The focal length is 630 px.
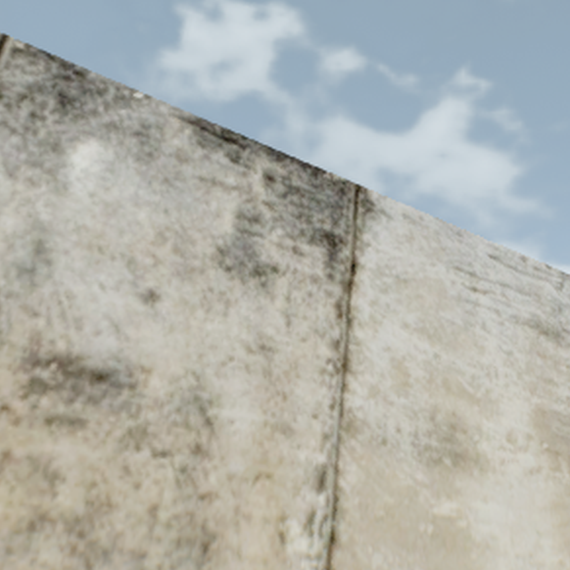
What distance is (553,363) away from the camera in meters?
2.51

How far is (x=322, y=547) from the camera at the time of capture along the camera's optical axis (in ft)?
6.00

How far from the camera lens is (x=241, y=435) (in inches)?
70.1

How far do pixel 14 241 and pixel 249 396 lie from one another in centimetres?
75

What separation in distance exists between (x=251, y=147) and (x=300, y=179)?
20 centimetres

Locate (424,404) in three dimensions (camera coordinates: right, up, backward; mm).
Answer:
(454, -373, -2132)

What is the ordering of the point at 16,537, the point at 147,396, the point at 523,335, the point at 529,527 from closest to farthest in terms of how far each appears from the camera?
the point at 16,537 → the point at 147,396 → the point at 529,527 → the point at 523,335

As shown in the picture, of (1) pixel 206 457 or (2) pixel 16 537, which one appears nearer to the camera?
(2) pixel 16 537

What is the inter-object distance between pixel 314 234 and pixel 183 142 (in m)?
0.52

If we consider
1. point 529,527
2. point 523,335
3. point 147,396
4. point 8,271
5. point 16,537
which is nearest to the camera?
point 16,537

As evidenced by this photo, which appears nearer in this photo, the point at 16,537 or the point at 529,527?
the point at 16,537

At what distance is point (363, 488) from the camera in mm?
1938

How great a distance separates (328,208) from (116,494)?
108 centimetres

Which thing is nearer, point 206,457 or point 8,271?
point 8,271

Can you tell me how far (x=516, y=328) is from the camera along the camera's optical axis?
246 centimetres

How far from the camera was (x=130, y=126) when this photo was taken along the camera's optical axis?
1818mm

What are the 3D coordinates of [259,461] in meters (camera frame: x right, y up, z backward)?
(-0.07, -0.46, -1.79)

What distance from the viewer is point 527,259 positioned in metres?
2.60

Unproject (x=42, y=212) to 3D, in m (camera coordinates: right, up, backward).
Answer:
(-0.64, 0.20, -1.63)

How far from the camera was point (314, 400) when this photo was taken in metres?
1.92

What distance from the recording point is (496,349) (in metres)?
2.37

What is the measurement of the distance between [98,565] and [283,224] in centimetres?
104

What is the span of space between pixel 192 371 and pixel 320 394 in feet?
1.35
